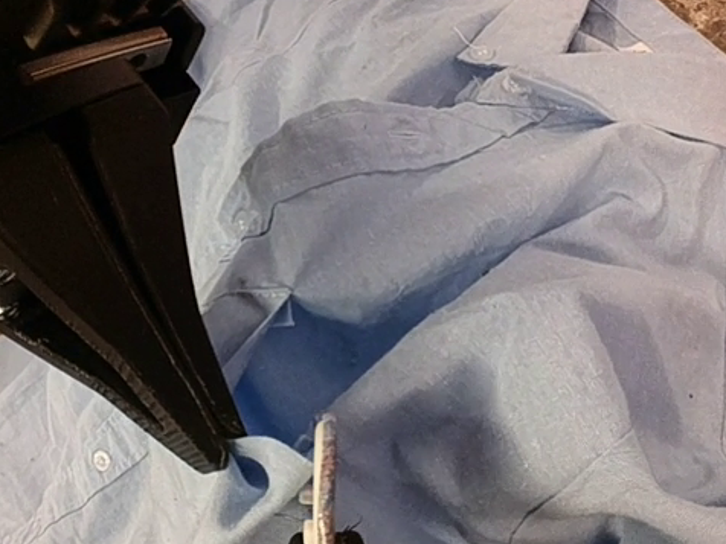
estimated depth of the point at column 142, row 276 (inches) = 3.7
viewer distance to the point at column 414, row 273 (inches) = 6.5
greater camera distance (the point at column 586, row 44, the point at column 591, row 252) = point at column 586, row 44
the point at column 11, row 261 depth from viewpoint (inches) = 3.1
depth at the point at column 159, row 520 (inches) = 8.8
estimated 3D distance, the point at column 597, row 255 to the point at column 586, row 44 (inches) = 5.3
